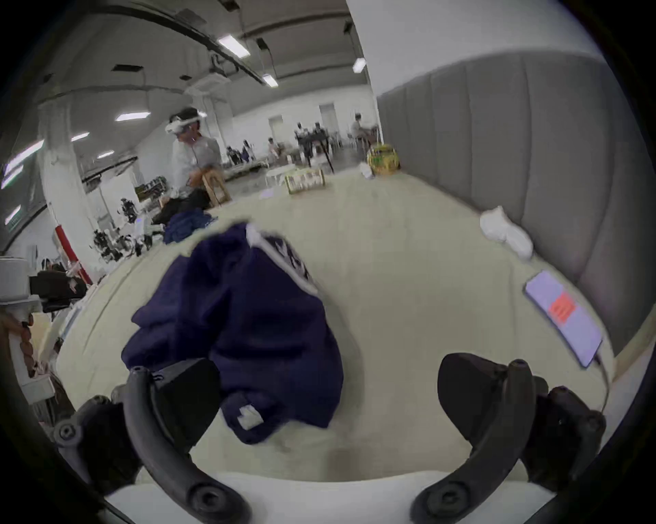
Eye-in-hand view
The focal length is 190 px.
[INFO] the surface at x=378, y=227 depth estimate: 37.9 centimetres.
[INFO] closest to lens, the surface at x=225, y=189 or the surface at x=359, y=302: The surface at x=359, y=302.
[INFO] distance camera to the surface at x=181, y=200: 116.2 centimetres.
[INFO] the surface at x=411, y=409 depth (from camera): 12.6 centimetres.
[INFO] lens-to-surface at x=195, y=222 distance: 68.7 centimetres.
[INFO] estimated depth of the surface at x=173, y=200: 115.6 centimetres.
